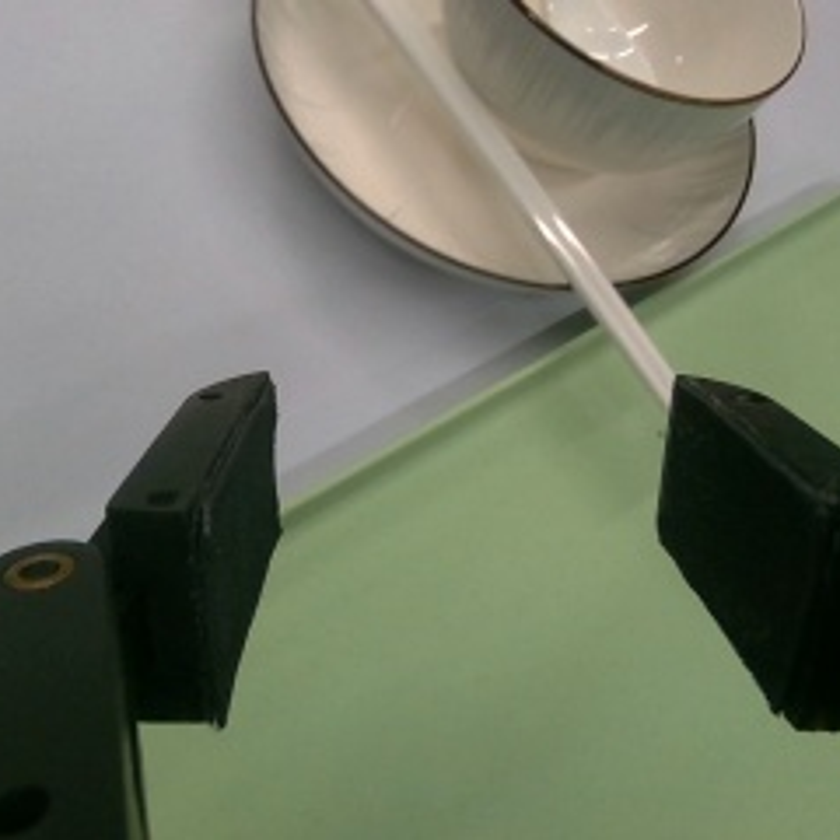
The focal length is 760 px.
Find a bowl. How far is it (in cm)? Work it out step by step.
Location: (621, 82)
Opposite edges: (470, 85), (782, 85)
Size in pixels = 782 - 470 = 312 px
Actual size ~ 9.1 cm
Distance from the camera = focal length * actual size / size in pixels = 760 * 9.1 / 312 = 22.2 cm
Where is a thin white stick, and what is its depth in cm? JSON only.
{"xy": [484, 134], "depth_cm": 24.0}
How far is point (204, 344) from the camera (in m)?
0.227
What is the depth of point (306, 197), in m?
0.254
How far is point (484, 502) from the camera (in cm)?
22.7
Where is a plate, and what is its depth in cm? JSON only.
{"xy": [376, 134], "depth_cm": 26.4}
